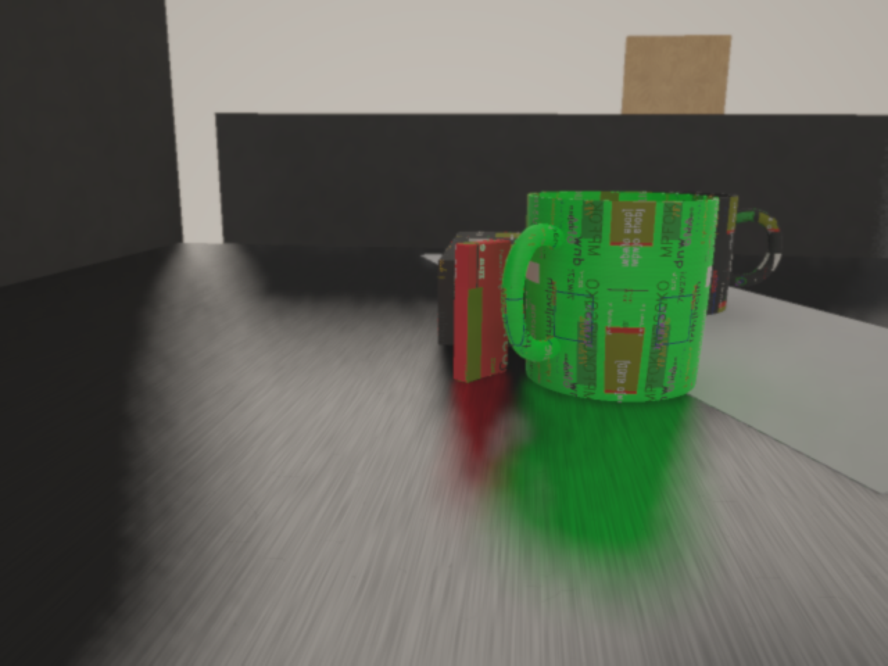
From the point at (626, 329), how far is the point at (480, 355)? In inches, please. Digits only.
3.1
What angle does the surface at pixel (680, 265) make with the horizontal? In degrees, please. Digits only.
89
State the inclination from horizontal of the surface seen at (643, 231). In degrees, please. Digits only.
90
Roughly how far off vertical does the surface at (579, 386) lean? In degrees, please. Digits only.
3
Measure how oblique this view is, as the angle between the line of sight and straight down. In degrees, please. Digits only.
76
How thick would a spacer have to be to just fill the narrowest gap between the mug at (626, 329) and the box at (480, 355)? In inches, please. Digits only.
0.3
